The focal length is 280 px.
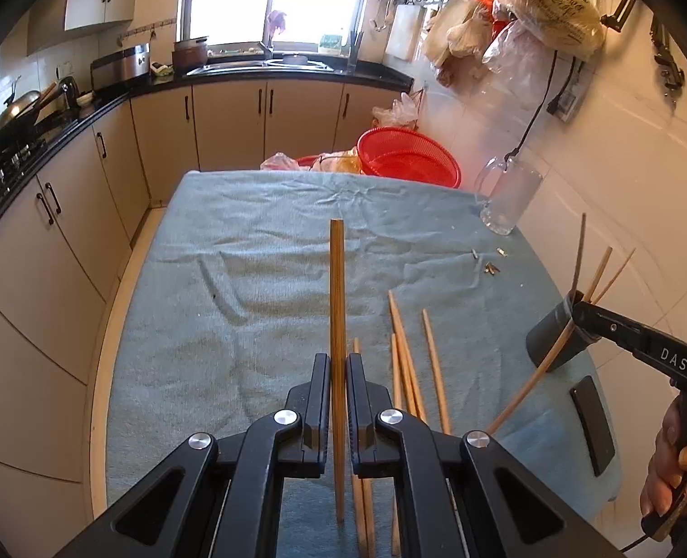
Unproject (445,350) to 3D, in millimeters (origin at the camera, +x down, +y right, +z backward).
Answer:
(84, 122, -309)

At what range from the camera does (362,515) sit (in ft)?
0.580

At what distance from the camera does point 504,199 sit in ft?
1.536

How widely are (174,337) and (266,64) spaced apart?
4.914 feet

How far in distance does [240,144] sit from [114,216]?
29.13 inches

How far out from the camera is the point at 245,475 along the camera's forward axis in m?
0.051

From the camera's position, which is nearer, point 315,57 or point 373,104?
point 373,104

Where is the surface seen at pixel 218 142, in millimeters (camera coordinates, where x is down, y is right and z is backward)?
(-720, -642, -1221)

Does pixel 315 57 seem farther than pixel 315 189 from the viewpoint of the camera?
Yes

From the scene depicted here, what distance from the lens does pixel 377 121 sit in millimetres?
1149

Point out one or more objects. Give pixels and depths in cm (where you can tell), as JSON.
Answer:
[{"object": "wooden chopstick", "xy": [337, 283]}, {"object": "holder", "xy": [549, 337], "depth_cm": 29.2}, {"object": "wrinkled teal cloth", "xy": [250, 283], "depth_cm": 31.9}]

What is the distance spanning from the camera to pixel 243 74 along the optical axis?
97.9cm

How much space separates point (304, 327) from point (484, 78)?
97.0 cm

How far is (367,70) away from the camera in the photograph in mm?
1344

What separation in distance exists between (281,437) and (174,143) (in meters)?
1.580

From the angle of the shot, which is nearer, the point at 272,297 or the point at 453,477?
the point at 453,477

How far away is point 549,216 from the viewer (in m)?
0.553

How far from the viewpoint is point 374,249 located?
0.396 metres
